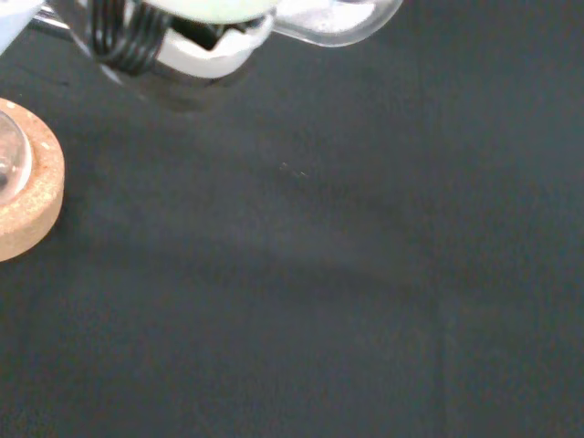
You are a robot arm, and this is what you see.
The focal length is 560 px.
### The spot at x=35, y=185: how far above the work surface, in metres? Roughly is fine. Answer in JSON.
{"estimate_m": 0.03}

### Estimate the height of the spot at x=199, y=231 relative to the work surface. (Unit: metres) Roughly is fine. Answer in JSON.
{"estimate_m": 0.00}

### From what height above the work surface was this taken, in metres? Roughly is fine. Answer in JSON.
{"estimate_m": 0.28}

